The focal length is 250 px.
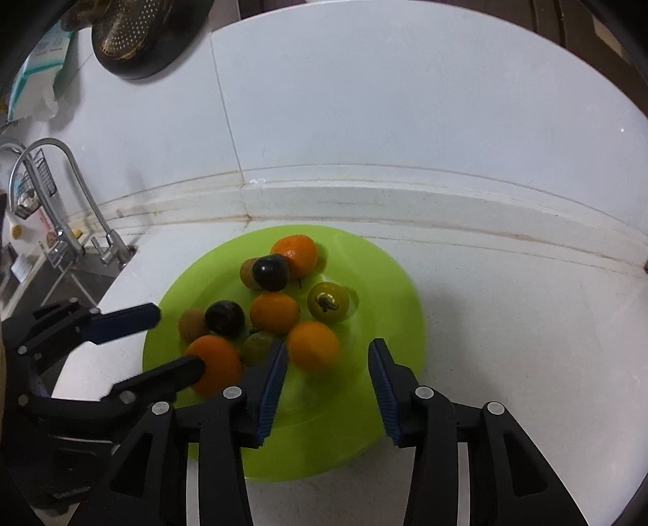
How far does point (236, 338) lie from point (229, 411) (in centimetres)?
11.4

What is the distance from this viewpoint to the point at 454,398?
0.134 meters

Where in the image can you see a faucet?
[90, 202]

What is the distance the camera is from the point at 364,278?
0.194 metres

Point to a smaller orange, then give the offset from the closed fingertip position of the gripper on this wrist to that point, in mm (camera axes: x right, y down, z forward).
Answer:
(313, 351), offset (-9, 7, 14)

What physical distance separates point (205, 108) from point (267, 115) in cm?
8.0

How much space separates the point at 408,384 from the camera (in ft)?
0.261

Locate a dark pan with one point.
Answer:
[137,36]

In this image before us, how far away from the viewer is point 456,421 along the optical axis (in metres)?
0.061

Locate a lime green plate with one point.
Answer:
(381,284)

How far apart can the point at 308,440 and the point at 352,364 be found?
0.187 feet

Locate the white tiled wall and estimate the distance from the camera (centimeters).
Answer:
(405, 101), 18.0 centimeters

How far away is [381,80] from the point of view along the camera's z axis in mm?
170

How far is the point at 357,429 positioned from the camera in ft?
0.382

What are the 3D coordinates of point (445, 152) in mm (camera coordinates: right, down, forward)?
(118, -125, 207)

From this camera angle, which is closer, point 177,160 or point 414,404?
point 414,404

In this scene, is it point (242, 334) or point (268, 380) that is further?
point (242, 334)

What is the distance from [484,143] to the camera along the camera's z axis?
0.186 metres

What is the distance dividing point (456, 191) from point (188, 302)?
283mm

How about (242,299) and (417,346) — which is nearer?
(417,346)

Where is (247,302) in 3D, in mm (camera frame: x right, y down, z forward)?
(-67, 20, 202)

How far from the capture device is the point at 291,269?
0.638 ft
